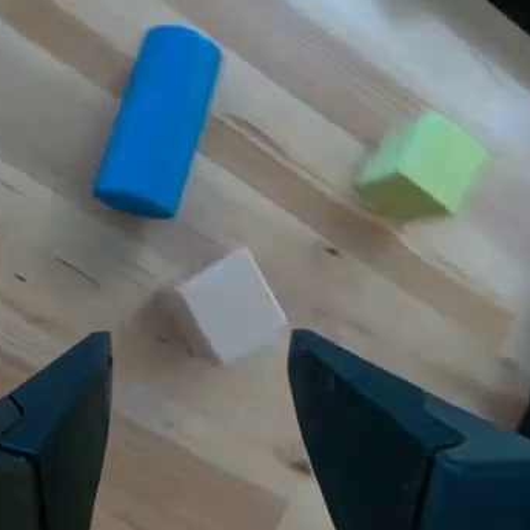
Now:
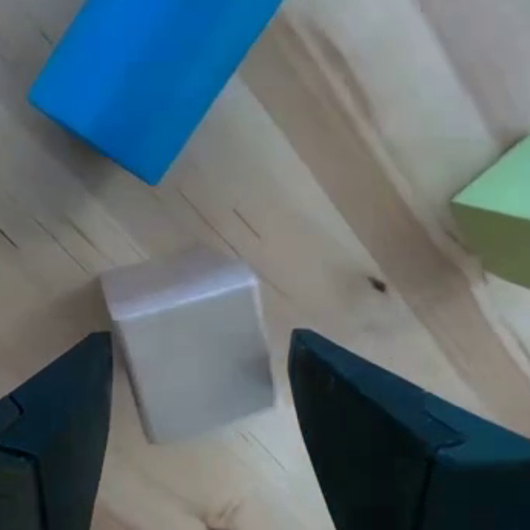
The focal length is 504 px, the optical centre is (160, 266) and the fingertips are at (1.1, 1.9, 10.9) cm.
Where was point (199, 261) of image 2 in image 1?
[215, 255]
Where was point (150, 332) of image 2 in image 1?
[199, 292]
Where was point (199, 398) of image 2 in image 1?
[239, 321]
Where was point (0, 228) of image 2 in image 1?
[91, 278]
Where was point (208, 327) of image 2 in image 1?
[231, 280]
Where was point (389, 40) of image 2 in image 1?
[277, 110]
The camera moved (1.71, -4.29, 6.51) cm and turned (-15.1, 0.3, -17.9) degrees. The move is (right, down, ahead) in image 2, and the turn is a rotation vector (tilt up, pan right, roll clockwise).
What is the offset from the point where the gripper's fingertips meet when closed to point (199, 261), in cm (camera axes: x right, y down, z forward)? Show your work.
In image 1: (215, 255)
Lens distortion: small
Without the rotation = (215, 255) rotated by (15.1, -0.3, 17.9) degrees = (236, 139)
Shift in y = 139 - 261 = -122 px
Pixels from centre = 139 - 266 = -127 px
Depth = (focal length * move down - pixels from centre * move ahead) / shift = (504 * (-4.29) - (-127) * 6.51) / (-122) = (-2162.16 - (-826.77)) / (-122) = -1335.39 / (-122) = 10.9 cm
Right of the camera = (x - centre x) * depth / focal length = (199 - 160) * 10.9 / 504 = 0.8 cm
Down from the camera = (y - centre y) * depth / focal length = (261 - 266) * 10.9 / 504 = -0.1 cm
From the fingertips = (right, down, depth) - fingertips = (0.8, -0.1, 10.9) - (1.1, 1.9, 10.9) = (-0.3, -2.0, 0.0) cm
Between the fingers? no
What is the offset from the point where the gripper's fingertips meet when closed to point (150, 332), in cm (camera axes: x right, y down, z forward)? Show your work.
In image 1: (199, 292)
Lens distortion: small
Without the rotation = (199, 292) rotated by (15.1, -0.3, 17.9) degrees = (208, 170)
Shift in y = 170 - 332 = -162 px
Pixels from centre = 170 - 266 = -96 px
Depth = (focal length * move down - pixels from centre * move ahead) / shift = (504 * (-4.29) - (-96) * 6.51) / (-162) = (-2162.16 - (-624.96)) / (-162) = -1537.2 / (-162) = 9.5 cm
Right of the camera = (x - centre x) * depth / focal length = (150 - 160) * 9.5 / 504 = -0.2 cm
Down from the camera = (y - centre y) * depth / focal length = (332 - 266) * 9.5 / 504 = 1.2 cm
From the fingertips = (right, down, depth) - fingertips = (-0.2, 1.2, 9.5) - (1.1, 1.9, 10.9) = (-1.3, -0.7, -1.4) cm
Between the fingers? maybe
